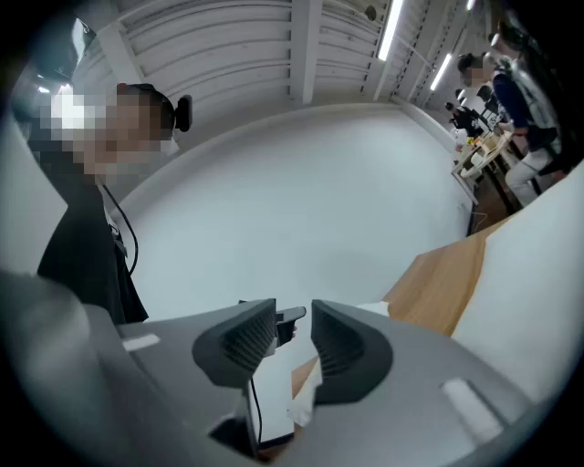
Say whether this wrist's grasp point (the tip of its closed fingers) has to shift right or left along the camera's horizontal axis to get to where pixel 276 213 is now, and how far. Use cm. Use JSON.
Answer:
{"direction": "left", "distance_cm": 11.1}

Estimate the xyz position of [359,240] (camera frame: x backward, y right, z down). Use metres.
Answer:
(-0.959, 0.498, 0.055)

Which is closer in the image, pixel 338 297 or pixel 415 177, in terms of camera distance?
pixel 338 297

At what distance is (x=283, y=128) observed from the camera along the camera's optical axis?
1393mm

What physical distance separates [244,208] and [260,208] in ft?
0.423

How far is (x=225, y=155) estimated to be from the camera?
3.964ft

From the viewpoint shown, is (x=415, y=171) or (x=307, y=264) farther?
(x=415, y=171)

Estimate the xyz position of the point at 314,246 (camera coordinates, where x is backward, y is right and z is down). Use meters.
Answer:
(-0.930, 0.147, 0.095)

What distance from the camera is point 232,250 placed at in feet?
2.949

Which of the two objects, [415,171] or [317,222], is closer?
[317,222]

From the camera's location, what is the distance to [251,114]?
51.52 inches

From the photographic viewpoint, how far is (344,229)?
3.230 ft

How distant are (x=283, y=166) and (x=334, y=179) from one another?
474 millimetres

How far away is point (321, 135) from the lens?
137.3 centimetres

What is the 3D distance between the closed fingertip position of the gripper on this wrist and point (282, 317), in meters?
0.282

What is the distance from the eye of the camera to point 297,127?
1.411 meters

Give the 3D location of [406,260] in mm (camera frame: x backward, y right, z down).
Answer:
(-917, 922, 223)

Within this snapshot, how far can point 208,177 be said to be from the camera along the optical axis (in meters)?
1.110

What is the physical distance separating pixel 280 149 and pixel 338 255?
114.7 centimetres

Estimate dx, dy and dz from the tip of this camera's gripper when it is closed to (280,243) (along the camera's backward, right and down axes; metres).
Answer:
(-0.824, -0.077, 0.016)

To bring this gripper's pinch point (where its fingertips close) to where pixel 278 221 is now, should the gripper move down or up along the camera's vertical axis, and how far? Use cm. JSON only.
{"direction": "up", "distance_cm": 13.8}

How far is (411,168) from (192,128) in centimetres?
269.1

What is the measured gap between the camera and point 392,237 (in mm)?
979

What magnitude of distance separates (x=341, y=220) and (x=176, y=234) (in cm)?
132.1

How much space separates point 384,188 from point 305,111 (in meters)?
1.374
